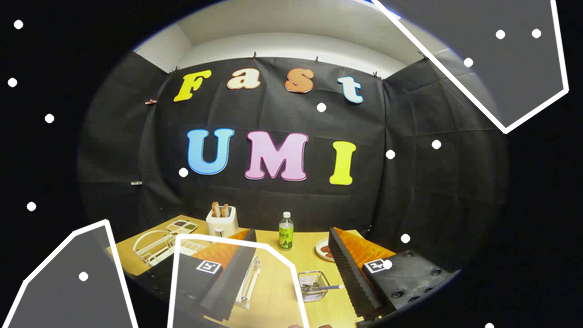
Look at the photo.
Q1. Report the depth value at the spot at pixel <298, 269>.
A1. ~0.430 m

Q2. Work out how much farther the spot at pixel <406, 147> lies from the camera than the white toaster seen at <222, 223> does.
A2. ~0.280 m

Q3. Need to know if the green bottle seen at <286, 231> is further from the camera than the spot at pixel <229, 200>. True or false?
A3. false

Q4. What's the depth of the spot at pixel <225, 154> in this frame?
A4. ~0.768 m

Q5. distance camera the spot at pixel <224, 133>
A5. ~0.763 m

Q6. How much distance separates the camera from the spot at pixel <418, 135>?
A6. ~0.679 m

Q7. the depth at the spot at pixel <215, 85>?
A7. ~0.740 m

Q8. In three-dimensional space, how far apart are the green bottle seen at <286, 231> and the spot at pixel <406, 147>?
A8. ~0.916 m

